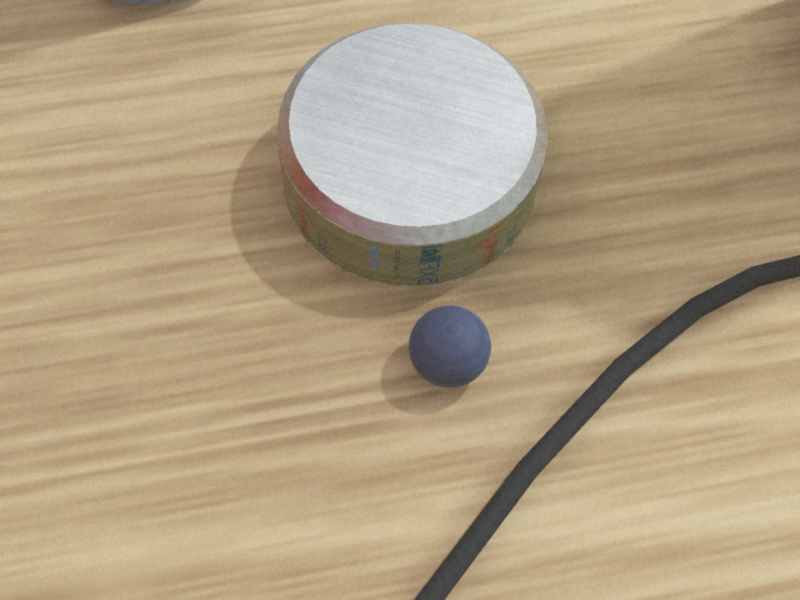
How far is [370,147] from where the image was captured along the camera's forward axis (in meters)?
0.34

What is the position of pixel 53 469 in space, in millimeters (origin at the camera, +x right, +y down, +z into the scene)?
(-102, 50, 326)

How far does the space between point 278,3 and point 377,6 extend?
0.120 feet

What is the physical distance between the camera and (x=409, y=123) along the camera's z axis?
344 mm

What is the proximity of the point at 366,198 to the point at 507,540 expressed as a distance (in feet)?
0.36

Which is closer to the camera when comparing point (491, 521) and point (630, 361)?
point (491, 521)

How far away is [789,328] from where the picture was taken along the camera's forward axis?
1.163ft

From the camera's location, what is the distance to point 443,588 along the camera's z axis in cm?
30.7

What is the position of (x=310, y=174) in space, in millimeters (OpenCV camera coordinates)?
(-27, -38, 334)

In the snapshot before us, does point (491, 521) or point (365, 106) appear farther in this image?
point (365, 106)

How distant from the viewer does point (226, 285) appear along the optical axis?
1.167 feet

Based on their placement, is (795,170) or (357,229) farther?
(795,170)

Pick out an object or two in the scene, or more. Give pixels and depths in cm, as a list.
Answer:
- ball [449, 346]: 32.2 cm

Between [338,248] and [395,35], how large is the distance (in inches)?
2.90

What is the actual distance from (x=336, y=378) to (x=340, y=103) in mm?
86

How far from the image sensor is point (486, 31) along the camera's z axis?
1.334ft

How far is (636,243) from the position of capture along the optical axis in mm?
367

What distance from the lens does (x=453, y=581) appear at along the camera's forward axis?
0.31m
